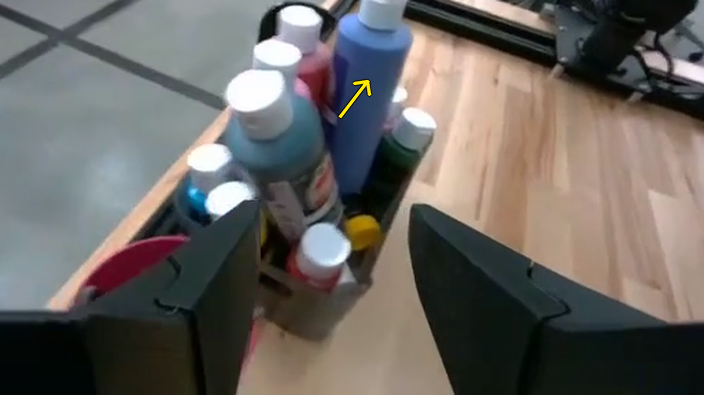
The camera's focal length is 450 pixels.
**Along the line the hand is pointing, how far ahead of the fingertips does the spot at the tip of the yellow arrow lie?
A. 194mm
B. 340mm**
A

